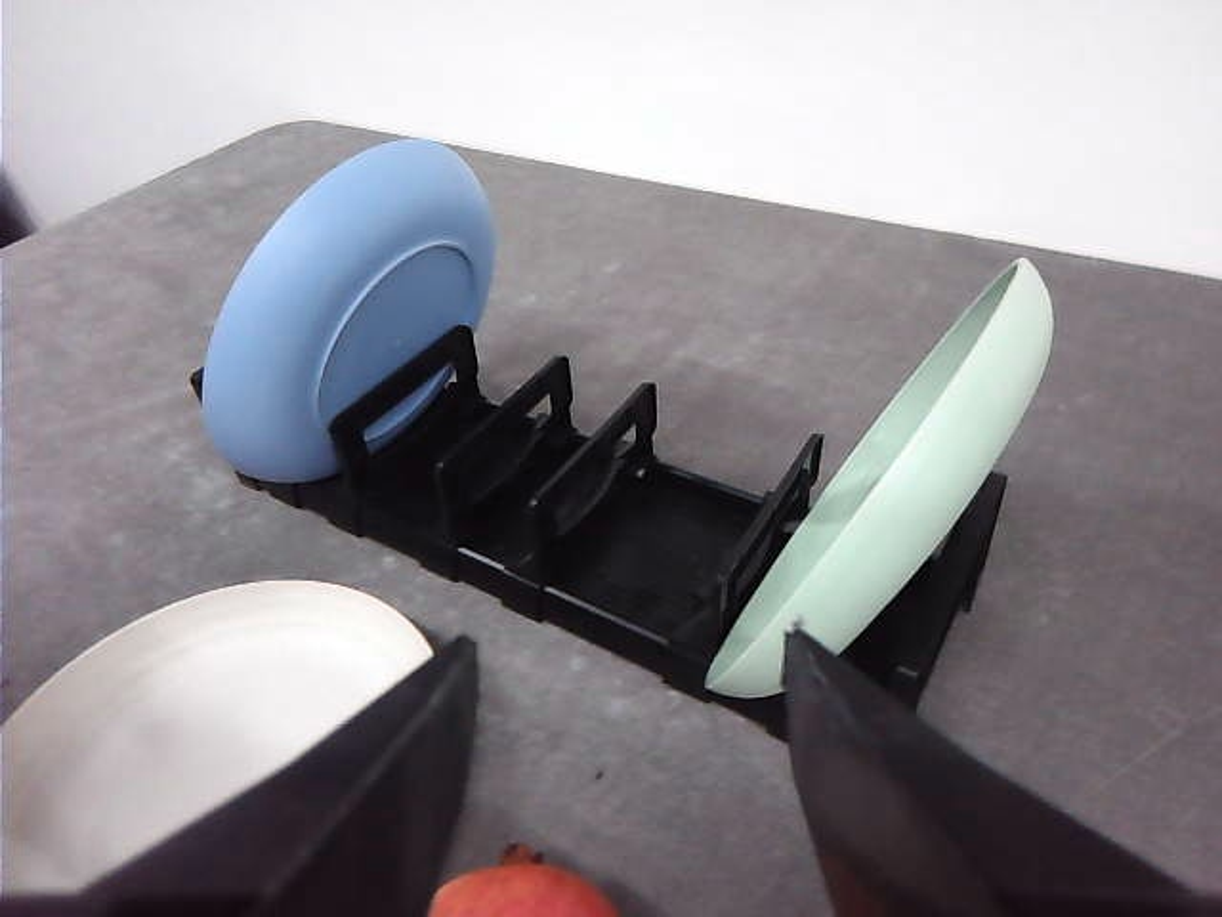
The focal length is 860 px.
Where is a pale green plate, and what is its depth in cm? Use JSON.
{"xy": [913, 472], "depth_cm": 24.8}
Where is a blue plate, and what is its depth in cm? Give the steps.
Position in the image: (375, 262)
Endpoints: (214, 443), (470, 172)
Size in pixels = sqrt((470 - 214)**2 + (443 - 172)**2) = 373 px
True size ~ 18.7 cm
Depth = focal length * true size / size in pixels = 860 * 18.7 / 373 = 43.1 cm
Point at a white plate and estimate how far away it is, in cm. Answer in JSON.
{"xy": [210, 692], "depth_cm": 41.1}
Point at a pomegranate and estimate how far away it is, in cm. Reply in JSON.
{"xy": [524, 887], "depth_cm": 26.7}
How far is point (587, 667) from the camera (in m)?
0.408
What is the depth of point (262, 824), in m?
0.076
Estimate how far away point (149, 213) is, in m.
0.846
